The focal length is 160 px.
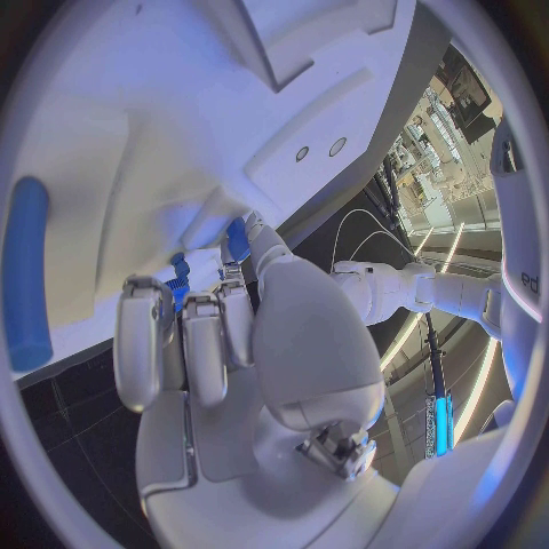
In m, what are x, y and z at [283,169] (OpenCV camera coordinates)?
(0.011, -0.067, 0.114)

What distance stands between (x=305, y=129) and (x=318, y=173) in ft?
0.273

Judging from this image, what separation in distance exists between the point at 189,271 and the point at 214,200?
0.060 metres

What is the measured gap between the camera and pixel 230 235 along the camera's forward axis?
0.135 meters

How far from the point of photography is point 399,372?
2111mm

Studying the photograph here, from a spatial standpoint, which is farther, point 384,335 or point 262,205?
point 384,335

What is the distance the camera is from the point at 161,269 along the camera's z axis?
12.4cm

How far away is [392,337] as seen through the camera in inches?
43.09

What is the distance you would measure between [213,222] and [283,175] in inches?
2.61

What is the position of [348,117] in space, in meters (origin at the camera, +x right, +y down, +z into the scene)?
(0.065, -0.104, 0.094)

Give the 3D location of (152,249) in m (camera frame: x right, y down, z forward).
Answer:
(-0.087, -0.014, 0.095)

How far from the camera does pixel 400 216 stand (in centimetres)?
53.0

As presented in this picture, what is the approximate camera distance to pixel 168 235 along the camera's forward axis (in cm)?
9.7

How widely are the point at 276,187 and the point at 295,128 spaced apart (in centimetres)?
5.0

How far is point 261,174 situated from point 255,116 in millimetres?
38

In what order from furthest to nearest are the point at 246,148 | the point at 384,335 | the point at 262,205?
the point at 384,335 → the point at 262,205 → the point at 246,148

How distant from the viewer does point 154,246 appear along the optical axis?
0.094 m

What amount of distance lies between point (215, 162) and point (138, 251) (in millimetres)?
71

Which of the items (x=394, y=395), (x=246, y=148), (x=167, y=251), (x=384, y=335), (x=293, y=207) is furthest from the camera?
(x=394, y=395)

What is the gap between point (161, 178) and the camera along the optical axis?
0.060m

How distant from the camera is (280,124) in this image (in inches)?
3.14

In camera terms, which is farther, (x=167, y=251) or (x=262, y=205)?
(x=262, y=205)

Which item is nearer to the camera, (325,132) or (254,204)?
(325,132)
